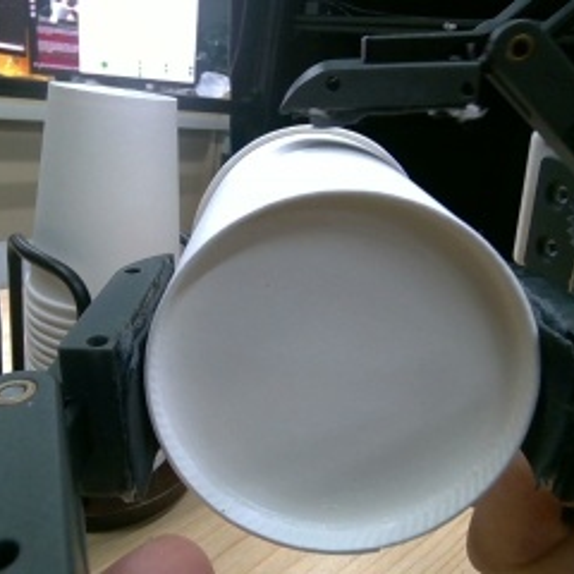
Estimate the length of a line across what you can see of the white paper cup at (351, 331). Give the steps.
Actual span ≈ 5.6 cm
Edge pixels: (203, 499), (454, 216)
Apparent span = √((454 - 203)² + (499 - 216)²) = 378 px
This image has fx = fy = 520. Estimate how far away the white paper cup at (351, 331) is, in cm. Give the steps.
Depth = focal length · actual span / apparent span = 520 · 5.6 / 378 = 7.7 cm
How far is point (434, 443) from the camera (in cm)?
8.0
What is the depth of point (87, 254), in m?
0.22
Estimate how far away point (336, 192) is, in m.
0.07
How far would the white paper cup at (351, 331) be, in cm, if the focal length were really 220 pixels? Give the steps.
Depth = focal length · actual span / apparent span = 220 · 5.6 / 378 = 3.3 cm
